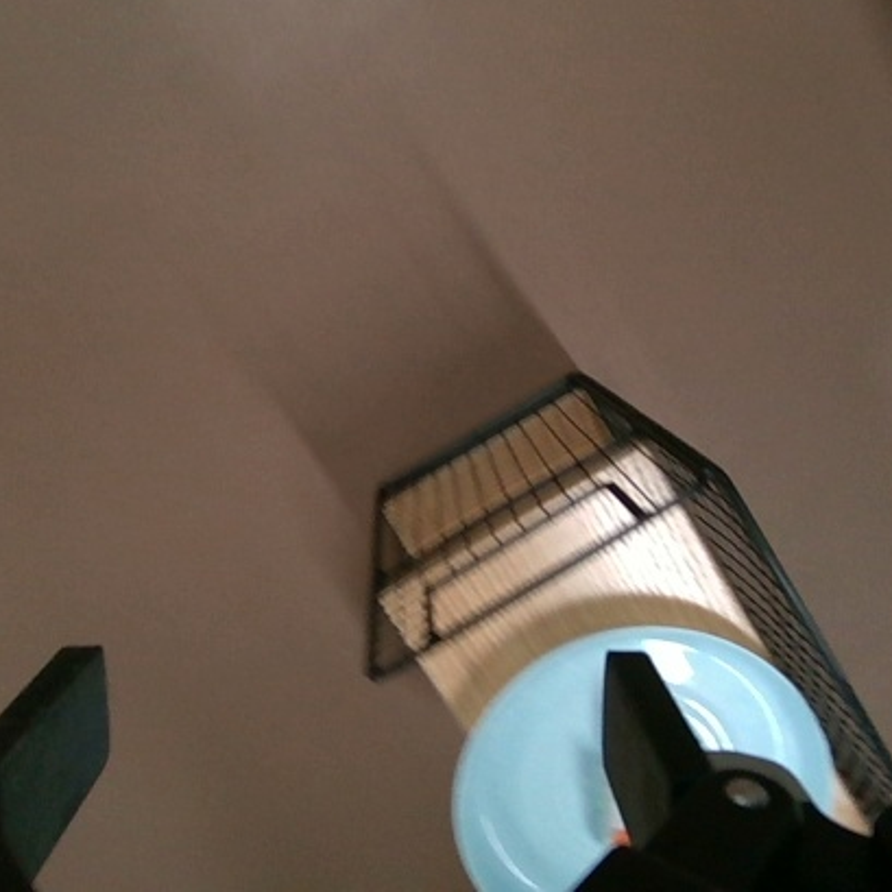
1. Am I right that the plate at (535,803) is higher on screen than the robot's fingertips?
no
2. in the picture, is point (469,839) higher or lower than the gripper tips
lower
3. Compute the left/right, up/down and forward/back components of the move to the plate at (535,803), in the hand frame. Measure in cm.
7.5 centimeters right, 17.8 centimeters down, 25.1 centimeters forward
